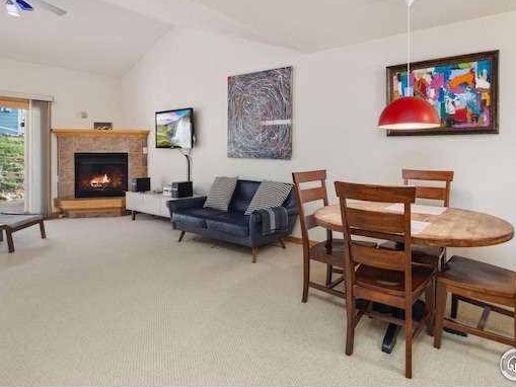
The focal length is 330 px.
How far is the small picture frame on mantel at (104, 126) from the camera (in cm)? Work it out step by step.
Endpoints: (93, 125), (112, 126)
Real size ≈ 36.4 cm
Size in the image = √((112 - 93)² + (126 - 125)²) = 19 px
Depth = focal length · real size / size in the image = 330 · 36.4 / 19 = 632.2 cm
